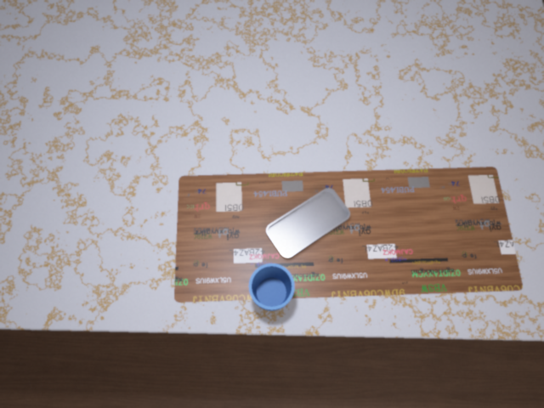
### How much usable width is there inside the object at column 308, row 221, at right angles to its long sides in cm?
6

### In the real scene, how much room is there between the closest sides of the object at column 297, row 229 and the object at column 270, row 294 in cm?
3

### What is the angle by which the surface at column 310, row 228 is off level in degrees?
0

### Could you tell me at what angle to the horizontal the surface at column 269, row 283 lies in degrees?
1

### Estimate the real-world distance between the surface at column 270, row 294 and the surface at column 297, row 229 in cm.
12

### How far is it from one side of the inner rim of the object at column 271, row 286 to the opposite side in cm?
6

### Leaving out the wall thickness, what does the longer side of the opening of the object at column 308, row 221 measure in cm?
14

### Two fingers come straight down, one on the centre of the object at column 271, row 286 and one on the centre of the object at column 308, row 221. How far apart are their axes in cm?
14

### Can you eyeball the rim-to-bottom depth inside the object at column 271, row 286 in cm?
8

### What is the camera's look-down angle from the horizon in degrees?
71

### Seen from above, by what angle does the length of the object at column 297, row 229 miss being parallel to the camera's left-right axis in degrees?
34

